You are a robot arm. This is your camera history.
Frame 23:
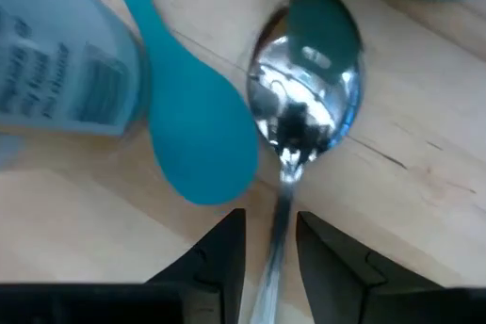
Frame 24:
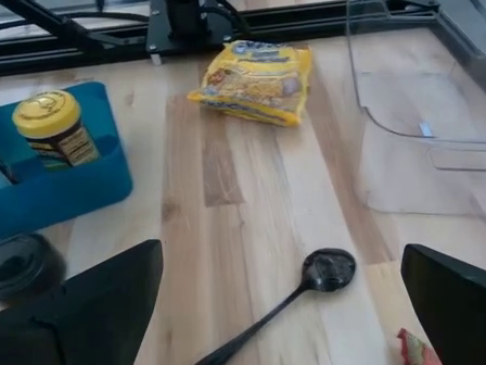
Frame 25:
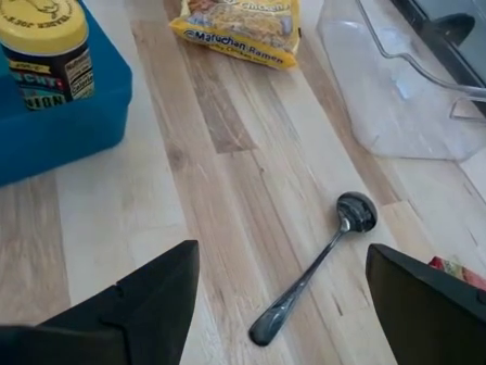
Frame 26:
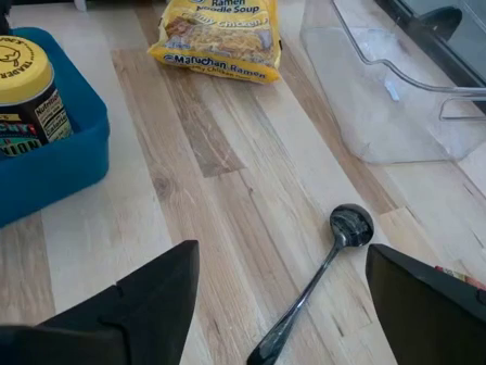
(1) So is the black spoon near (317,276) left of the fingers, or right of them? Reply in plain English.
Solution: I'd say right.
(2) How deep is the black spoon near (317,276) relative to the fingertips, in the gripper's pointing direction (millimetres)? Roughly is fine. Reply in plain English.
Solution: About 139 mm.
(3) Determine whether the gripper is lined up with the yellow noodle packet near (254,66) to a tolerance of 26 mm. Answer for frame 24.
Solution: no
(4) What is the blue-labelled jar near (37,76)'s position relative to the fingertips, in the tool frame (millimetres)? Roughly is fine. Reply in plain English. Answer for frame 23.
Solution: Roughly 49 mm to the left, 52 mm up and 36 mm back.
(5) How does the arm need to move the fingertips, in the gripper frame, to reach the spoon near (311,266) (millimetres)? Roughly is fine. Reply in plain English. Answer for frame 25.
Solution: 36 mm to the right, 93 mm down and 145 mm forward, gripper frame.
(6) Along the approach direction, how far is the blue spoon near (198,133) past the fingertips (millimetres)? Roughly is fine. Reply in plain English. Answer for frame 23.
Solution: The blue spoon near (198,133): 14 mm.
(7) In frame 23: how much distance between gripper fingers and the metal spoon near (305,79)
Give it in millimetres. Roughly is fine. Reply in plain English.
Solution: The fingertips are 52 mm from the metal spoon near (305,79).
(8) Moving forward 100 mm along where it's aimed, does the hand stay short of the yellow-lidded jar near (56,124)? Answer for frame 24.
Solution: yes
